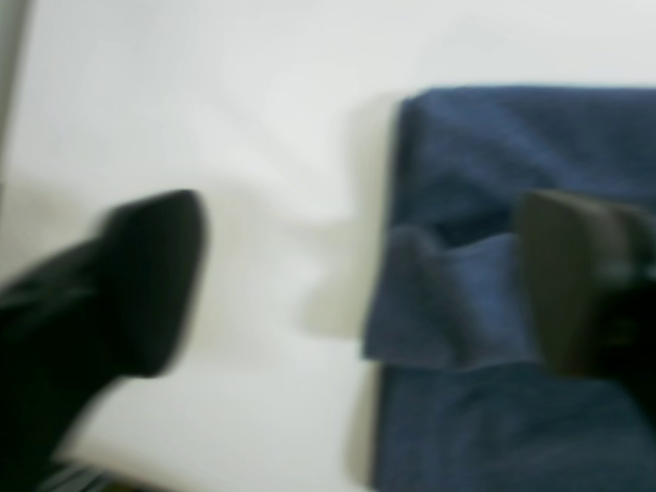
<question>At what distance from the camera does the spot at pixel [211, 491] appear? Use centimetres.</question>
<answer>24</answer>
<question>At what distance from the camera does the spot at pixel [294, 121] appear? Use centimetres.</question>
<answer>23</answer>
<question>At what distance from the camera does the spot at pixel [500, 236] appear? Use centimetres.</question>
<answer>18</answer>
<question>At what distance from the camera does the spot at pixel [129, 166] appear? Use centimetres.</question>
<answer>26</answer>
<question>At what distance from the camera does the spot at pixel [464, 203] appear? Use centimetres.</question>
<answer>19</answer>
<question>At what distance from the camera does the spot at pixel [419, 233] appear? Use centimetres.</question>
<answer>20</answer>
